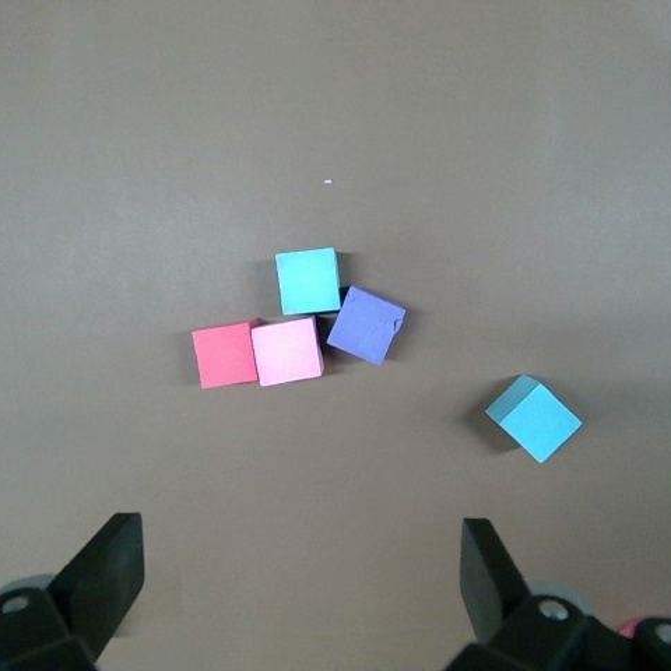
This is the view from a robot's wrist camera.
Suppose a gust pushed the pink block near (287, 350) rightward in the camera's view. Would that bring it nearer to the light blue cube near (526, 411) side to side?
yes

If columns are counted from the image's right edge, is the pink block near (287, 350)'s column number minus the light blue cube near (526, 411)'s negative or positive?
positive

